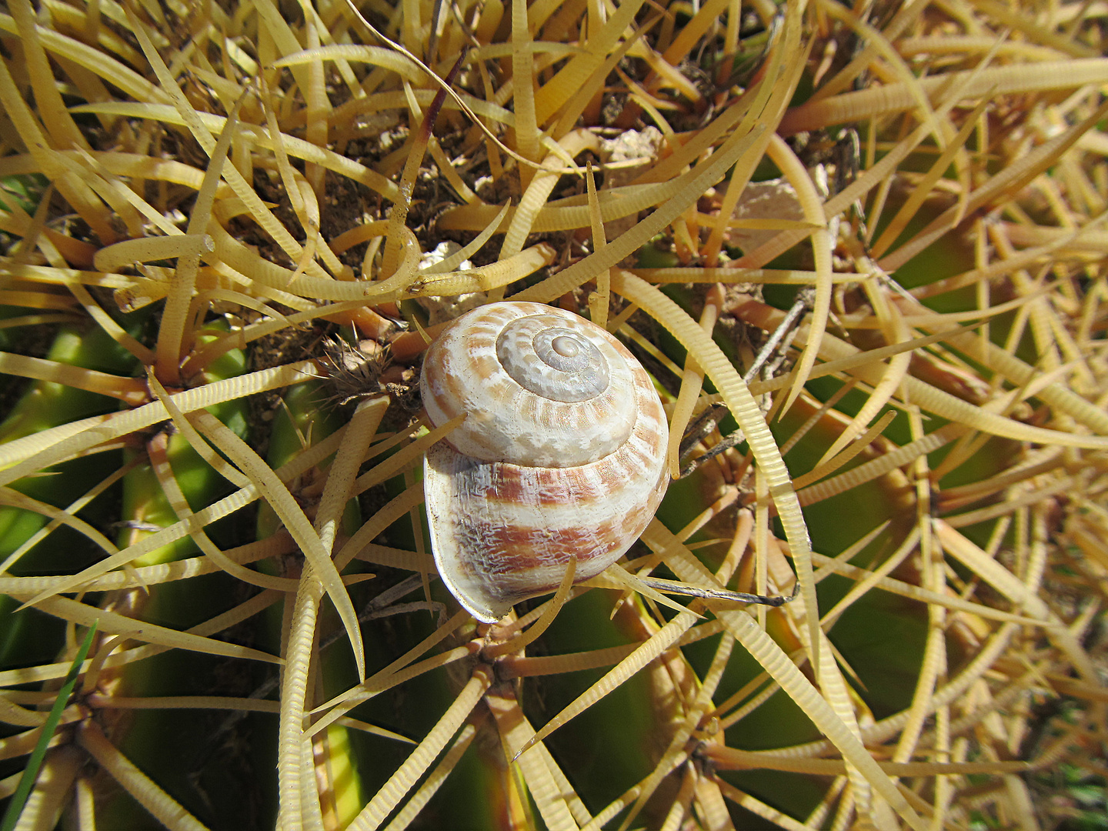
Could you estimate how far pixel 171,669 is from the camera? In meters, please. It's 0.074 m away.
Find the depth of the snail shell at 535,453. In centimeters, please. Estimated at 6.3 cm.
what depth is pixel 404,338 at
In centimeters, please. 7.4 cm.
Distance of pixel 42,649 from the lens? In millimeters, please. Maybe 75 mm.
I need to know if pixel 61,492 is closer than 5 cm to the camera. No
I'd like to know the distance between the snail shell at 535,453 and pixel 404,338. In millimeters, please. Straight line: 22 mm.
